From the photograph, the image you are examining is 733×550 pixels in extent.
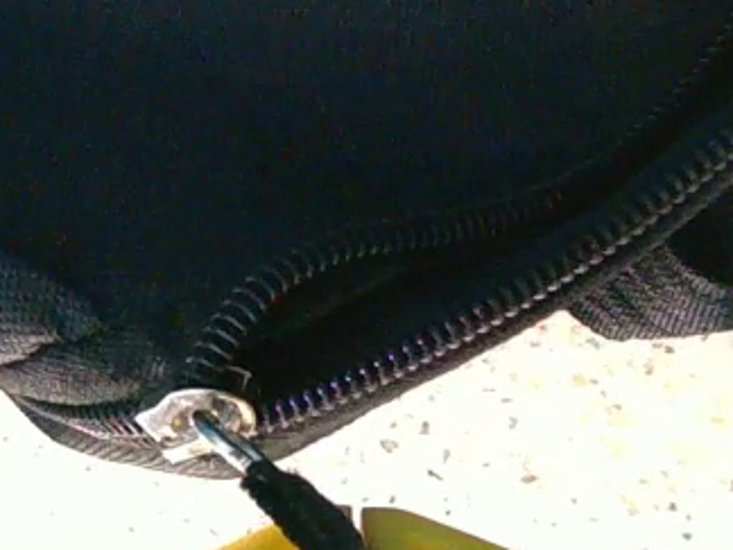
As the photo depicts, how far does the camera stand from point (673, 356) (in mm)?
168

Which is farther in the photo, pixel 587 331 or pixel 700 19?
pixel 587 331

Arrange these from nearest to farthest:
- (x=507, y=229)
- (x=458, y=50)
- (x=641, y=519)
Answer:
1. (x=507, y=229)
2. (x=458, y=50)
3. (x=641, y=519)

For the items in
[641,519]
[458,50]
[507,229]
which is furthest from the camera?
[641,519]

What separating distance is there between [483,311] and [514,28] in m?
0.05

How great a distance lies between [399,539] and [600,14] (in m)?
0.08

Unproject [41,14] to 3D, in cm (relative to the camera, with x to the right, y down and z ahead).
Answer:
(-5.4, -4.4, 14.4)

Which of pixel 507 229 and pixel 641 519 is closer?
pixel 507 229

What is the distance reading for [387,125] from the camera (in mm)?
128

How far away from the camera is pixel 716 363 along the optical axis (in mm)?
164

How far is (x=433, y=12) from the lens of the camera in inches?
5.05

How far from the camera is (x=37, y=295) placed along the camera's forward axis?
0.11 m

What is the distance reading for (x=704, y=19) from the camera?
0.380ft

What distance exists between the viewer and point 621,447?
17.4 cm

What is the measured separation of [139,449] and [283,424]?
0.02m

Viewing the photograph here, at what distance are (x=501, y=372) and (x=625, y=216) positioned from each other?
0.291 ft

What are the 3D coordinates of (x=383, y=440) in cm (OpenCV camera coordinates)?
(0.4, 3.6, 19.8)

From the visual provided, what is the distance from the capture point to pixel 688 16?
0.12 metres

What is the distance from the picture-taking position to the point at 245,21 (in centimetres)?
13.6

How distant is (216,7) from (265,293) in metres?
0.06

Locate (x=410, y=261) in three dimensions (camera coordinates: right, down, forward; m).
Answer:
(0.005, -0.002, 0.102)

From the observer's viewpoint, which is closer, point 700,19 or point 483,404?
point 700,19
